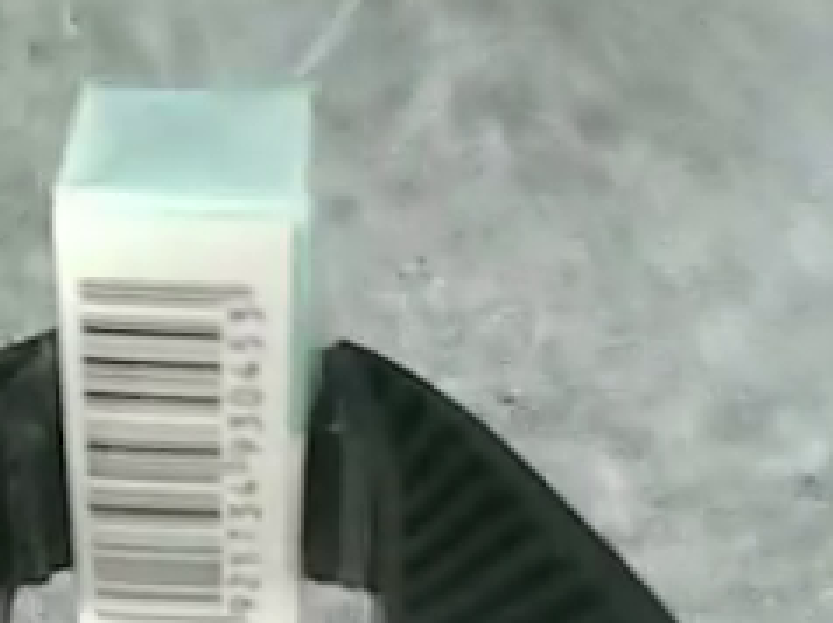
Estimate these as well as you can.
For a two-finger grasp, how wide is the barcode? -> 0.4 in.
